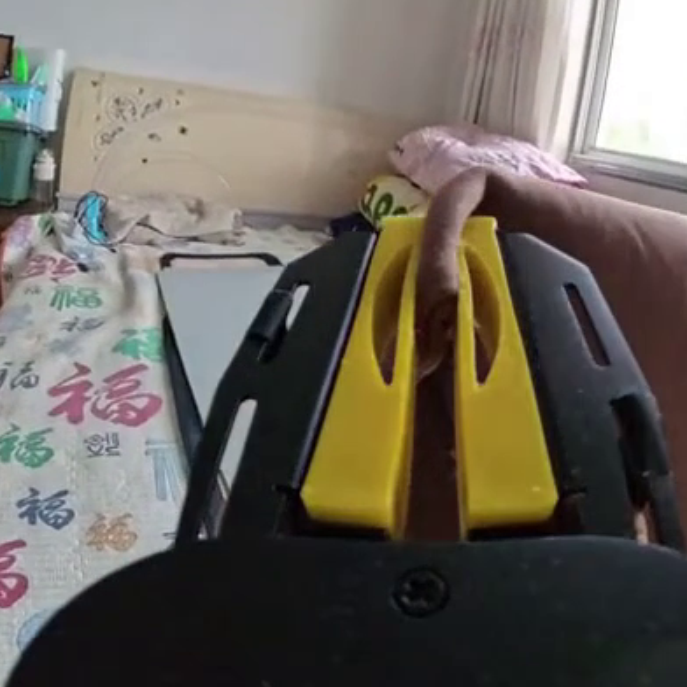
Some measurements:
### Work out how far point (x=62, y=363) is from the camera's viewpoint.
Around 135.3 cm.

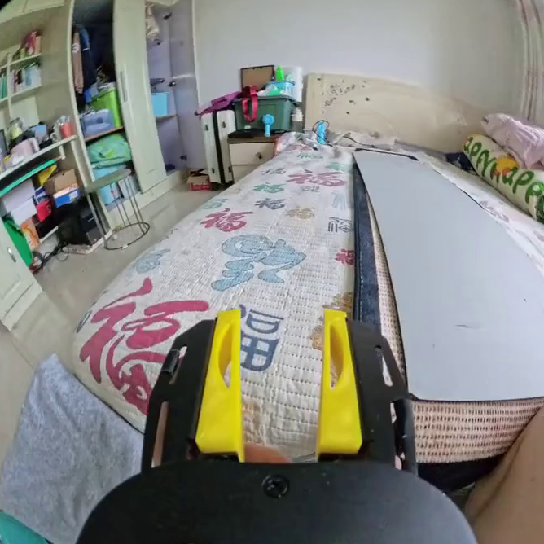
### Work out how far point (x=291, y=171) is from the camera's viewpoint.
Around 124.7 cm.

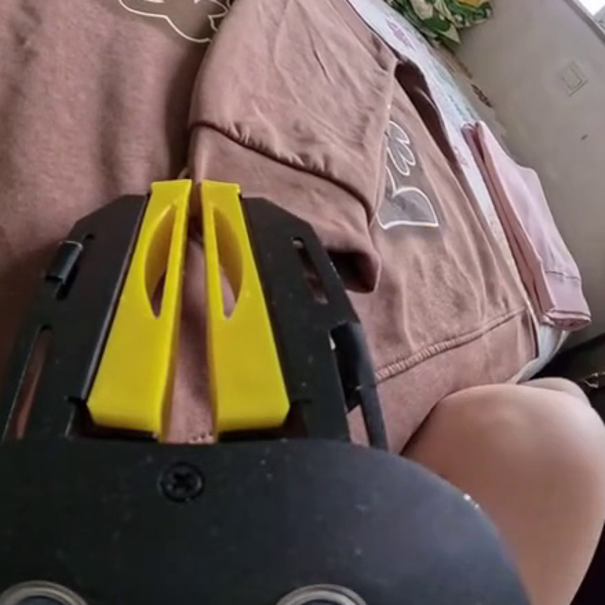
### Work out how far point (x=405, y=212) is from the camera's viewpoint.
Around 46.0 cm.

